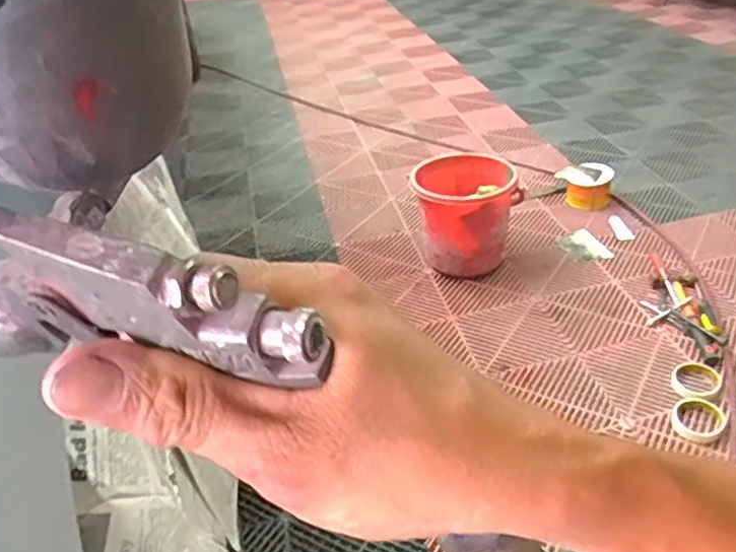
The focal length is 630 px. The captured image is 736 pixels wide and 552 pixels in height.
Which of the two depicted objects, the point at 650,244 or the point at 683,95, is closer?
the point at 650,244

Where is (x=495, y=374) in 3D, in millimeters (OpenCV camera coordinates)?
(253, 196, 1234)

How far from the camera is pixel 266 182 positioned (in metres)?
2.24

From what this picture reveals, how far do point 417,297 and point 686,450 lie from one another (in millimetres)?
665

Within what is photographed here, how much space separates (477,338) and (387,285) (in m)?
0.29

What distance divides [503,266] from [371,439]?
1.40 metres

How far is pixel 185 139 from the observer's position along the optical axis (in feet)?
8.71

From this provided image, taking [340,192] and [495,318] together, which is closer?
[495,318]

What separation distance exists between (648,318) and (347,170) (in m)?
1.22

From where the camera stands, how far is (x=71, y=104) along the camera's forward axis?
16.3 centimetres

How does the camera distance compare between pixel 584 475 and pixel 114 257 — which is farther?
pixel 584 475

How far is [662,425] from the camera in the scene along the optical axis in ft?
3.46

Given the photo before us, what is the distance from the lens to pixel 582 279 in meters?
1.46

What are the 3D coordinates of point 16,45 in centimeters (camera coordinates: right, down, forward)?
(-7.3, -4.9, 14.4)

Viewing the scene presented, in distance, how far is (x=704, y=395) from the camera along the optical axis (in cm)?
108.2

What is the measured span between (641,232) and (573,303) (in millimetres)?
378

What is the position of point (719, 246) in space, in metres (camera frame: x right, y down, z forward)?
(0.903, -0.077, 1.541)

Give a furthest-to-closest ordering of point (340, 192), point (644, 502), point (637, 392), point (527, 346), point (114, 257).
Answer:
point (340, 192) → point (527, 346) → point (637, 392) → point (644, 502) → point (114, 257)

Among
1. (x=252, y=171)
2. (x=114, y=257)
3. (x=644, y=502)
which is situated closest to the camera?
(x=114, y=257)

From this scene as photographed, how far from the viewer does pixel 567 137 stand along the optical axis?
2327 millimetres

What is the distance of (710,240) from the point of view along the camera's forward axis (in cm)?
155.0

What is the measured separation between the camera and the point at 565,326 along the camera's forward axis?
131.5 centimetres

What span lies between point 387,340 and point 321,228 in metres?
1.69
